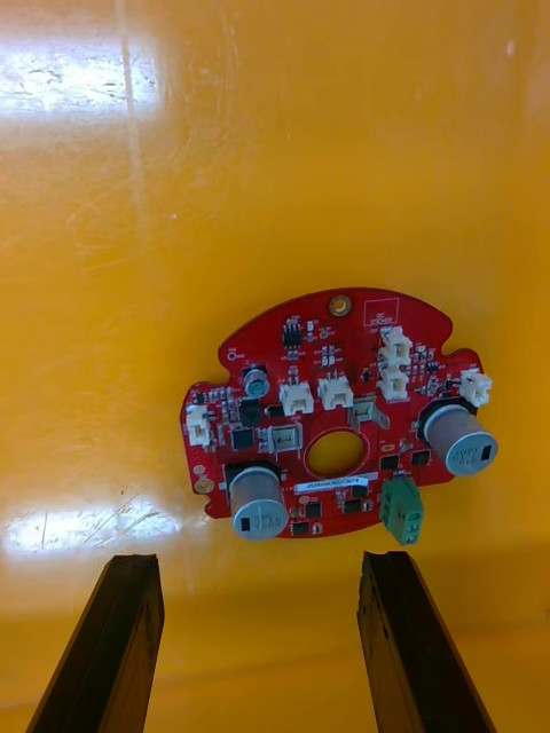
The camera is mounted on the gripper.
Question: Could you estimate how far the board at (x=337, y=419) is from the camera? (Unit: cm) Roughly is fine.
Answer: Somewhere near 13 cm.

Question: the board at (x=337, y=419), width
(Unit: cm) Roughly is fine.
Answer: I'd say 9 cm.

